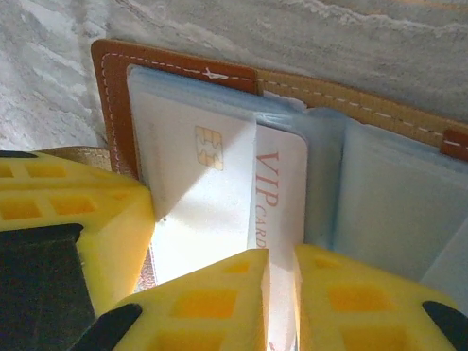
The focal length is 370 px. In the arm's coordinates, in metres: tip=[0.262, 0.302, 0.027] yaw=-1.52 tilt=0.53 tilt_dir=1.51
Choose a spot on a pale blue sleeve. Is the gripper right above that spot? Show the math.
Pale blue sleeve: at (325, 171)
Spot straight below the gripper: (285, 258)
Error right in the image ≈ 0.009 m
Error up in the image ≈ 0.027 m
Image right, in the arm's axes = (cos(yaw), sin(yaw)) = (cos(-1.52), sin(-1.52)) = (0.051, -0.999)
Image up, in the arm's axes = (-sin(yaw), cos(yaw)) = (0.999, 0.051)
Move = error right × image right + error up × image up = 0.009 × (0.051, -0.999) + 0.027 × (0.999, 0.051) = (0.027, -0.008) m
Target = tip + move = (0.262, 0.302) + (0.027, -0.008) = (0.289, 0.294) m
Distance to move = √(0.027² + (-0.008)²) = 0.028 m
Lined up (within 0.02 m)? 0.028 ≥ 0.02, so no
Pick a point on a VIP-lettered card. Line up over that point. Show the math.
VIP-lettered card: at (281, 190)
Spot straight below the gripper: (285, 258)
Error right in the image ≈ -0.001 m
Error up in the image ≈ 0.020 m
Image right, in the arm's axes = (cos(yaw), sin(yaw)) = (cos(-1.52), sin(-1.52)) = (0.051, -0.999)
Image up, in the arm's axes = (-sin(yaw), cos(yaw)) = (0.999, 0.051)
Move = error right × image right + error up × image up = -0.001 × (0.051, -0.999) + 0.020 × (0.999, 0.051) = (0.020, 0.002) m
Target = tip + move = (0.262, 0.302) + (0.020, 0.002) = (0.282, 0.304) m
Distance to move = √(0.020² + 0.002²) = 0.02010 m
Lined up before the move (within 0.02 m)? 0.02010 ≥ 0.02, so no
